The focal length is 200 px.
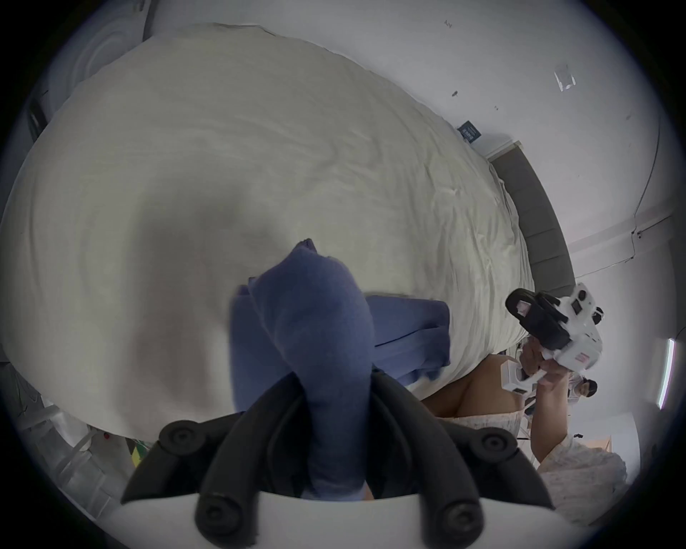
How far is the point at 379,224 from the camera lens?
294 millimetres

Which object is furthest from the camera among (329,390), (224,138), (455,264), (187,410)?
(455,264)

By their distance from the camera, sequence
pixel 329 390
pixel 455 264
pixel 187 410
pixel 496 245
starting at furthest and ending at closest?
pixel 496 245
pixel 455 264
pixel 187 410
pixel 329 390

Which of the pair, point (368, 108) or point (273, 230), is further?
point (368, 108)

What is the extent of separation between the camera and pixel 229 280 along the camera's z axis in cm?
17.7

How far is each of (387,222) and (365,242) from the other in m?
0.06

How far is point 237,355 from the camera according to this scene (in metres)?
0.17

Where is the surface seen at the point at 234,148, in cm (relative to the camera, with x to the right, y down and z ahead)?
(-13.9, -16.2, 20.1)

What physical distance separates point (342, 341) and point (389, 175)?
0.35 metres

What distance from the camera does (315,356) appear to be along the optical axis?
74 millimetres

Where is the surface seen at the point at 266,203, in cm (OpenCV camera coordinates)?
(-8.8, -8.2, 21.1)

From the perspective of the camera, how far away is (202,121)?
180 mm

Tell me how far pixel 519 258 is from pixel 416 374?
2.984 ft

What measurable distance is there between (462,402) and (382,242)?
0.46 m

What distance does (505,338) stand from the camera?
515 millimetres

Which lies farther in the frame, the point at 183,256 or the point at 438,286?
the point at 438,286

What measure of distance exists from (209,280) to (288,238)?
0.10 m

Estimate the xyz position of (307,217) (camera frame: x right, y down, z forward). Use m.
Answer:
(-0.044, -0.069, 0.234)

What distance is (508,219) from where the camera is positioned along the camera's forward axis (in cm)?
79.5

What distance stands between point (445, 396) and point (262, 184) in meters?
0.60

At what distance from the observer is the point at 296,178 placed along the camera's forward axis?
0.24 m

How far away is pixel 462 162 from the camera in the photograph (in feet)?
2.08

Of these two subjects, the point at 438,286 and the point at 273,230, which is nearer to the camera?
the point at 273,230
